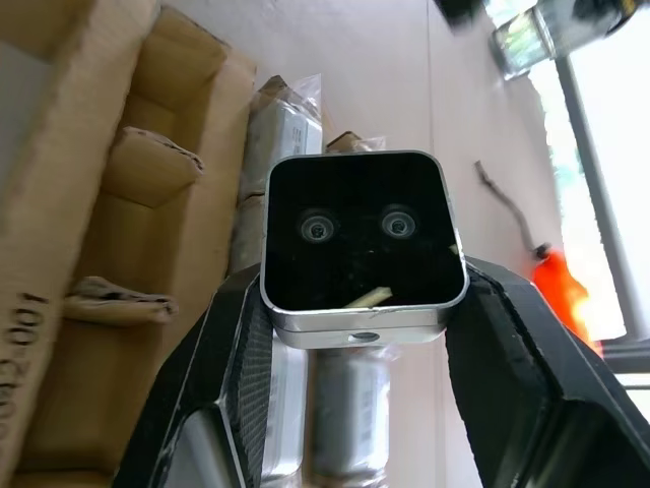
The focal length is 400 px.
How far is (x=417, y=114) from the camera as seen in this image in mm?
339

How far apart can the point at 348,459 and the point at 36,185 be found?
131 millimetres

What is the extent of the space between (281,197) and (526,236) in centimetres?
42.2

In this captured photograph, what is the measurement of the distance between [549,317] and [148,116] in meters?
0.143

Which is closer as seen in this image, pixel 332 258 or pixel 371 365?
pixel 332 258

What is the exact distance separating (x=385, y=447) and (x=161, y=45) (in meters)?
0.170

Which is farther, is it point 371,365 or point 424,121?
point 424,121

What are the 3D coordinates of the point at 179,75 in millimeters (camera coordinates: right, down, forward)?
(-51, -61, 145)

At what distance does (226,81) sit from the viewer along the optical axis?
152mm

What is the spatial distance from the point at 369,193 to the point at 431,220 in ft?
0.052

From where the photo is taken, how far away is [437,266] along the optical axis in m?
0.084

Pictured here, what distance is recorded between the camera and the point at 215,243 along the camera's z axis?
5.26 inches

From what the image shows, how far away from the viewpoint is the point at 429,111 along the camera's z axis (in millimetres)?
357

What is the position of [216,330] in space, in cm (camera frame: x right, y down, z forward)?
(-1.8, 1.5, 7.0)

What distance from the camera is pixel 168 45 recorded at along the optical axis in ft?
0.443

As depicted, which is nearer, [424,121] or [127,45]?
[127,45]

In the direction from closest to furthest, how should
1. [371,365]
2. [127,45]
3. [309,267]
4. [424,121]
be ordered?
[309,267], [127,45], [371,365], [424,121]

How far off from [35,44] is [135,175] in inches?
1.98

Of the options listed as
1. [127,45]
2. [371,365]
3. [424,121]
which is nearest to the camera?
[127,45]

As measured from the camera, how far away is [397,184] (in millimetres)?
96

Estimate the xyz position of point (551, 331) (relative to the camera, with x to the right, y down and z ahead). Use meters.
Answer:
(0.037, 0.014, 0.064)

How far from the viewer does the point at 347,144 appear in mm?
184

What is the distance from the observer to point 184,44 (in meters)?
0.137
